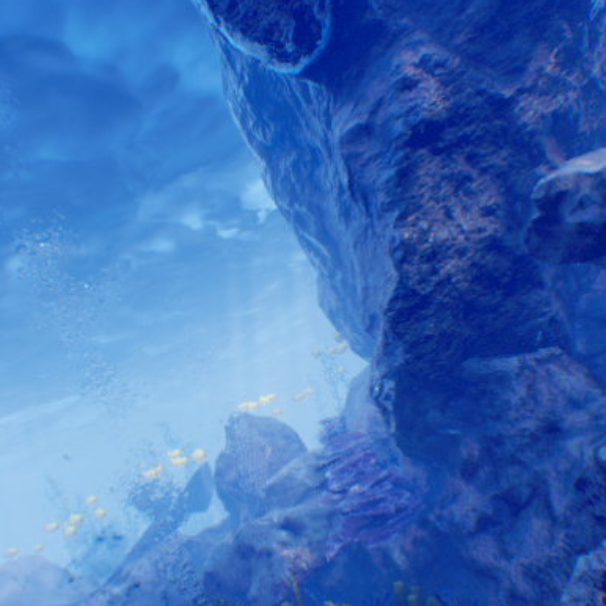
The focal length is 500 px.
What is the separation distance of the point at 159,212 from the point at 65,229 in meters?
3.29

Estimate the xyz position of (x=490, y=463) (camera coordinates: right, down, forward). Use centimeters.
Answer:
(236, 208, 651)

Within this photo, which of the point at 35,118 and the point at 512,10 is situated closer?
the point at 512,10

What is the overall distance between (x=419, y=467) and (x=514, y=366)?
305 cm

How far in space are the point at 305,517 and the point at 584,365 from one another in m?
5.32

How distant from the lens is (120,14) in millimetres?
10150

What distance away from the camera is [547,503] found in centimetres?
561

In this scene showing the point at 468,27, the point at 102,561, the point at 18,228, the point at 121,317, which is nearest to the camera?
the point at 468,27

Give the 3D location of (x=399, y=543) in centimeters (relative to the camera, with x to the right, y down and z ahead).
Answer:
(138, 354, 722)

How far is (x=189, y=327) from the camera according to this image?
32.8 metres

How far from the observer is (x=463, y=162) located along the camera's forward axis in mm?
6389

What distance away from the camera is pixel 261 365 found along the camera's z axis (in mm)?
65032

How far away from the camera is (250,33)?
5.99 m

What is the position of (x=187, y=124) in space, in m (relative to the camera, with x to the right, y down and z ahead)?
(-3.28, -4.89, 14.18)

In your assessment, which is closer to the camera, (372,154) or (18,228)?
(372,154)

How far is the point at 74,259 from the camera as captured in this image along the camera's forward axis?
17752 millimetres

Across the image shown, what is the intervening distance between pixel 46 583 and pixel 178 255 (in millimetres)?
13435

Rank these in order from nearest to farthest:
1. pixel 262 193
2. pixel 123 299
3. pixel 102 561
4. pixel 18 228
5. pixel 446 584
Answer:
pixel 446 584 → pixel 18 228 → pixel 262 193 → pixel 123 299 → pixel 102 561

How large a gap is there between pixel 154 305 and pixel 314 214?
16.7 meters

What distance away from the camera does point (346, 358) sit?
171ft

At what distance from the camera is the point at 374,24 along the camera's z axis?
22.0ft

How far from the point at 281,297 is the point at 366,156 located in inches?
1202

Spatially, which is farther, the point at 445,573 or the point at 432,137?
the point at 445,573
